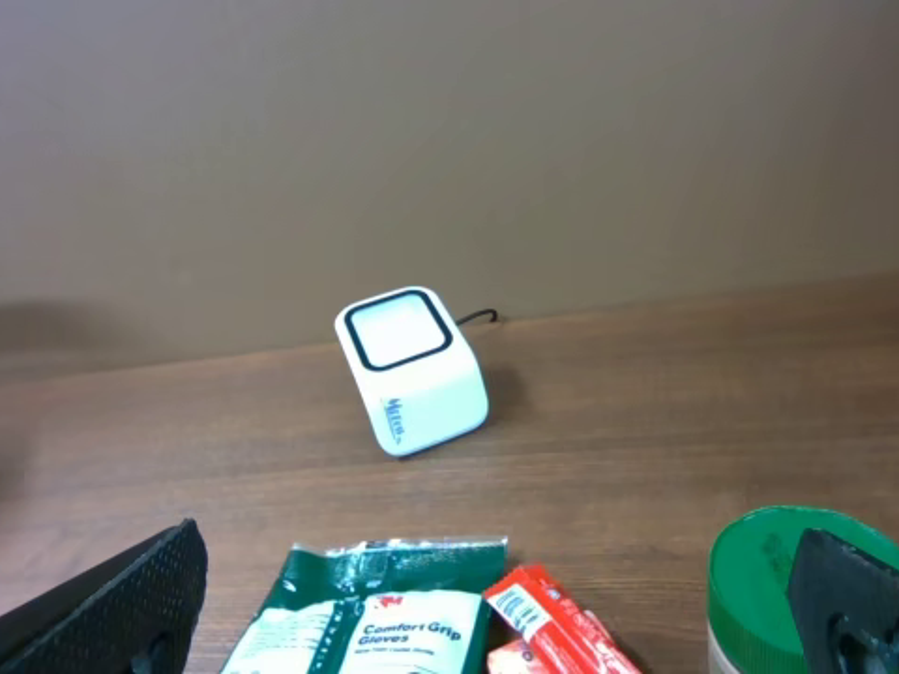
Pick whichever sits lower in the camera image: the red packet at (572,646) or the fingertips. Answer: In the camera image, the red packet at (572,646) appears lower than the fingertips.
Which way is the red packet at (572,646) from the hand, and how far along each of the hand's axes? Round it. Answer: Move 0.03 meters right, 0.15 meters down and 0.10 meters forward.
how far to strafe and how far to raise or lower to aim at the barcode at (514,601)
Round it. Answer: 0.01 meters right and 0.16 meters down.
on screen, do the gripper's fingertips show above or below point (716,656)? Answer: The gripper's fingertips appear above point (716,656) in the photo.
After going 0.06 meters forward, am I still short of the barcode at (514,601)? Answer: yes
